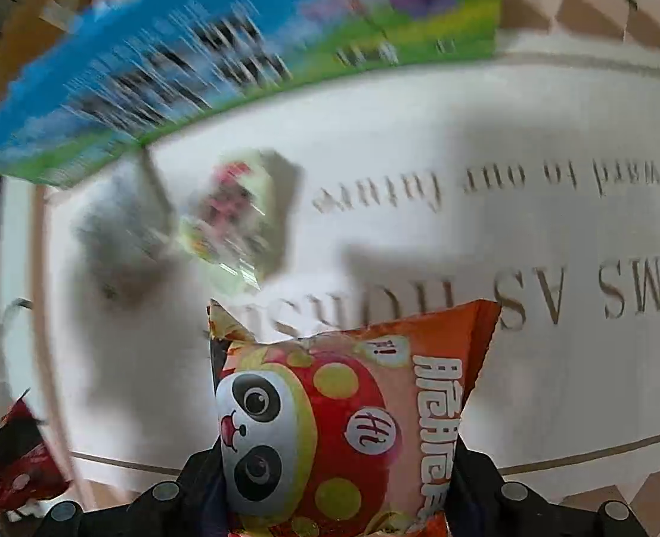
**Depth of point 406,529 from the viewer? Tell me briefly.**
Point 406,529 sits about 2.8 inches away.

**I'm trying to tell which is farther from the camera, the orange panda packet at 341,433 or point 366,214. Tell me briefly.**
point 366,214

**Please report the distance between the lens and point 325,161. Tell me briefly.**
Somewhere near 9.2 inches.

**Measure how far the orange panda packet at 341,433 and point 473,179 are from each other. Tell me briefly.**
Best guess: 7.1 inches.

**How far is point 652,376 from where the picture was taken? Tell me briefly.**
Approximately 6.4 inches.

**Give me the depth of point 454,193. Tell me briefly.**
Somewhere near 8.3 inches.

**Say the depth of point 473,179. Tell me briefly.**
Roughly 8.2 inches.

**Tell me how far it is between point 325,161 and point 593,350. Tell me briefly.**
Best guess: 8.1 inches.

